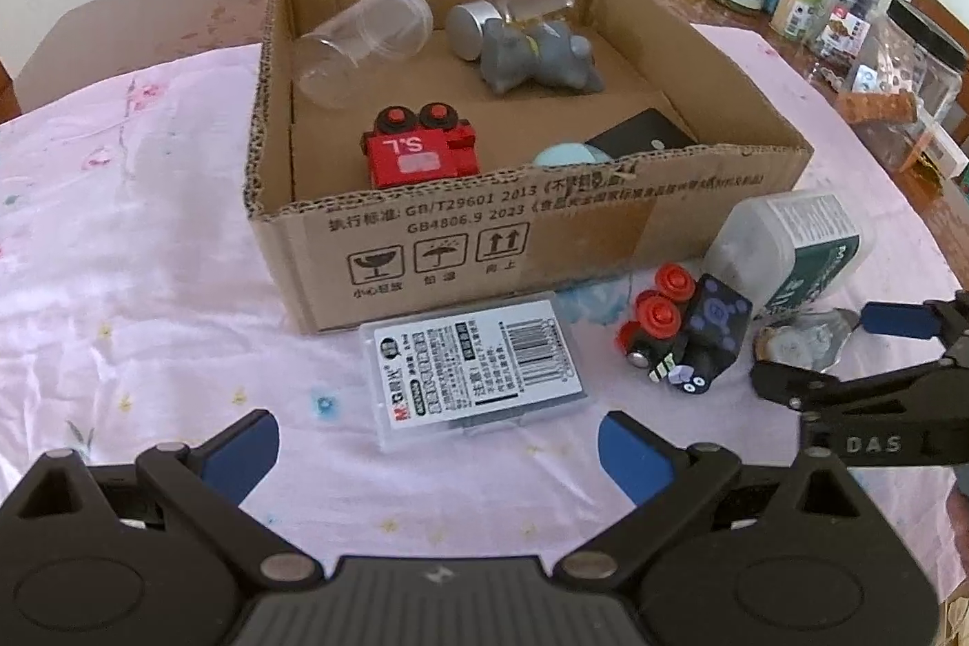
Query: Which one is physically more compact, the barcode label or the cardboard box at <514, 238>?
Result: The barcode label.
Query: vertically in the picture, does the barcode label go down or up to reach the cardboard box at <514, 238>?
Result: Up.
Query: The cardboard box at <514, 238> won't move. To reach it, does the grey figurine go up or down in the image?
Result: Down.
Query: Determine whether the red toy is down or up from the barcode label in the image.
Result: Up.
